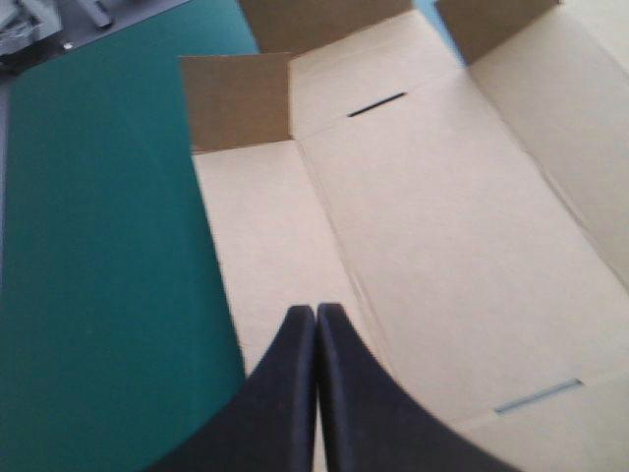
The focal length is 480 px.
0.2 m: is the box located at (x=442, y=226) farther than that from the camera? yes
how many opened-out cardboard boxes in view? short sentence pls There is one opened-out cardboard box.
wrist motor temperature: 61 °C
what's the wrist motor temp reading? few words 61 °C
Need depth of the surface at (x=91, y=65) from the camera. 0.62 m
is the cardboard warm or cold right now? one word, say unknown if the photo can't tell Unknown
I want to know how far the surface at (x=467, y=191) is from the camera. 0.40 m
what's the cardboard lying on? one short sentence The cardboard is lying on a dark green surface.
